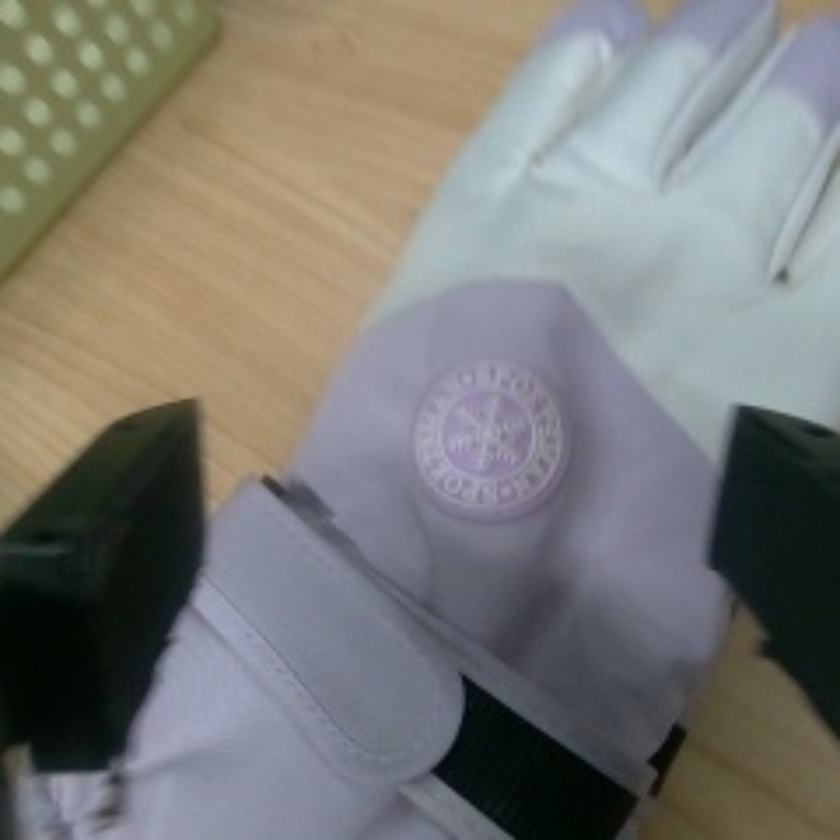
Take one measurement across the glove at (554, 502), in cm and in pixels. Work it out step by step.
Physical size ≈ 9.1 cm
Endpoints: (347, 359), (727, 621)
Size in the image = sqrt((727 - 347)^2 + (621 - 359)^2) = 462 px
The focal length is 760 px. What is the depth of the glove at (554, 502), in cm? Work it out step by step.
Depth = focal length * physical size / size in the image = 760 * 9.1 / 462 = 15.0 cm
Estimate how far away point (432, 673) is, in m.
0.123
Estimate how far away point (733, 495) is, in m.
0.095
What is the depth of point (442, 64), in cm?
28.9
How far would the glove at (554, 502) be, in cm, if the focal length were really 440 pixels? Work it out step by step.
Depth = focal length * physical size / size in the image = 440 * 9.1 / 462 = 8.7 cm
